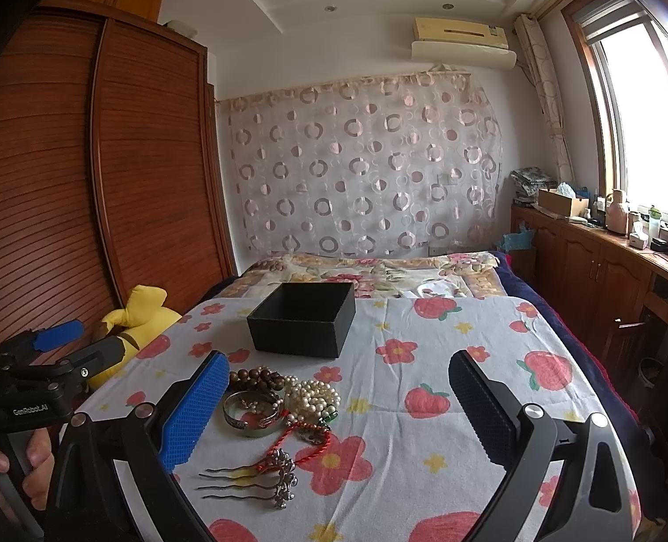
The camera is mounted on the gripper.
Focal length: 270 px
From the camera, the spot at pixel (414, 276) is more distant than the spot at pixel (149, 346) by 3 ft.
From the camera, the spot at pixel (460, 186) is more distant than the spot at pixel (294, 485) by 6 ft.
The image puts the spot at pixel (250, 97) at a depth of 6 ft.
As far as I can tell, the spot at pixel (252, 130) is 7 ft from the camera.
